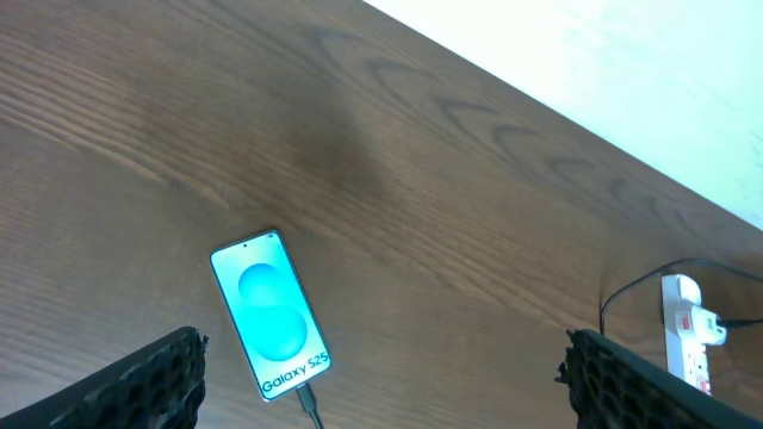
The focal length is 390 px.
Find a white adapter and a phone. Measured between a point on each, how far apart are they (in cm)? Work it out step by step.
White adapter: at (693, 329), depth ≈ 54.6 cm
Phone: at (258, 280), depth ≈ 36.6 cm
Gap in the image plane ≈ 56.9 cm
Depth gap = 54.6 − 36.6 = 18.0 cm
Total distance = √(gap in the image plane² + depth gap²) = √(56.9² + 18.0²) = 59.7 cm
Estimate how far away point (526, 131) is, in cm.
59.9
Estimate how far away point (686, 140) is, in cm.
63.9
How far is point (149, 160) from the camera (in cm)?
36.7
